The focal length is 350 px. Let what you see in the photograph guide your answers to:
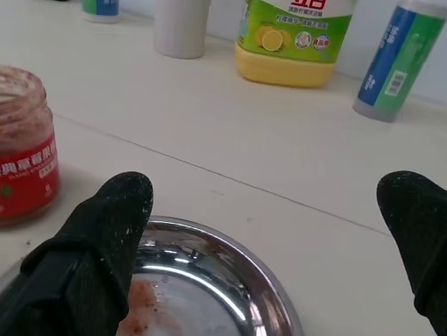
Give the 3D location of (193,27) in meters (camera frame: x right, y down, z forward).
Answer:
(-0.043, -0.200, 0.483)

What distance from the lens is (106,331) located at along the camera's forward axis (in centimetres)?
7.3

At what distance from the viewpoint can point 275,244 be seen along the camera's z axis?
24.5 cm

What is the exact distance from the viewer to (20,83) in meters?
0.201

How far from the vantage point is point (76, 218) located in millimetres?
76

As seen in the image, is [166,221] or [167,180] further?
[167,180]

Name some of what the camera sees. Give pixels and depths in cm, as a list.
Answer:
- jam [3, 143]: 18.4 cm
- dish [215, 248]: 20.4 cm

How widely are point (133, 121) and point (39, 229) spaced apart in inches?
6.12

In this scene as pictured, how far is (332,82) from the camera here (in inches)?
21.57

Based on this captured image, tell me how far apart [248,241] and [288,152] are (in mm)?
136

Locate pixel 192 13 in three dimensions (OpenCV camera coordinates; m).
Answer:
(-0.043, -0.214, 0.473)

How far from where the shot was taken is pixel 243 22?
17.71 inches

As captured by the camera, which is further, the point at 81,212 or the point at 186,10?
the point at 186,10

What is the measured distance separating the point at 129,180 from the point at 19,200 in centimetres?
14.6

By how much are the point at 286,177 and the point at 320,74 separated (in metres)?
0.231

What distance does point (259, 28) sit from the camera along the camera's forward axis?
1.426 feet

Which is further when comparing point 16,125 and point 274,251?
point 274,251

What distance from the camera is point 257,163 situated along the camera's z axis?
0.325 m
